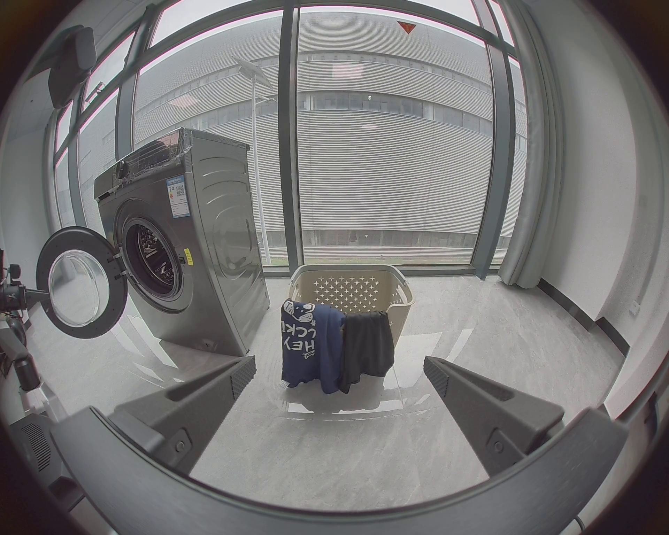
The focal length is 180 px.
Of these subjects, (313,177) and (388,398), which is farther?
(313,177)

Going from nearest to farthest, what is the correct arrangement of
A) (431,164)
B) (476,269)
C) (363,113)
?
(363,113) < (431,164) < (476,269)

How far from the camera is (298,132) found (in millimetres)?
941

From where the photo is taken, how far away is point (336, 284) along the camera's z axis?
0.713 m

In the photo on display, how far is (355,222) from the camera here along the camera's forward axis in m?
1.212

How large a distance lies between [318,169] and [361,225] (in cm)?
46.4

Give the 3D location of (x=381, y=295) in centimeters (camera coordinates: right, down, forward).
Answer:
(18.9, 11.7, 72.2)

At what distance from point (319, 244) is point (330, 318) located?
2.896 feet

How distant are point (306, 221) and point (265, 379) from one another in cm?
96.3

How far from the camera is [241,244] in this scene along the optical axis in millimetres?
673

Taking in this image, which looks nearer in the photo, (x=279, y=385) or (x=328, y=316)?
(x=328, y=316)

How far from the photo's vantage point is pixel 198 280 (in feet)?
1.590

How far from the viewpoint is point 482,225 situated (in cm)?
119.4

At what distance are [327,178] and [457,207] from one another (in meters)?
0.978

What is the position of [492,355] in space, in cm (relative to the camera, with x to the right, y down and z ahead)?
(73.7, 41.3, 62.1)

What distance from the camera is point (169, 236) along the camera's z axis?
42.6 cm

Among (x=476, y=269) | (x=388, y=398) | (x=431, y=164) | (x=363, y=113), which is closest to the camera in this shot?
(x=388, y=398)

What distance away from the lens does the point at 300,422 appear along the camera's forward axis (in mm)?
463

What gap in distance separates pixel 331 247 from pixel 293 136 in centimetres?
76.2

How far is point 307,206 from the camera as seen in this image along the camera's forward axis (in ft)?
3.799

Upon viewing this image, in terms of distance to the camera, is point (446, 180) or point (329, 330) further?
point (446, 180)

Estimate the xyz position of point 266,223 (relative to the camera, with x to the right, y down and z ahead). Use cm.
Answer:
(-46.4, -29.9, 117.4)

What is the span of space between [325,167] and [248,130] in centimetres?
54.7
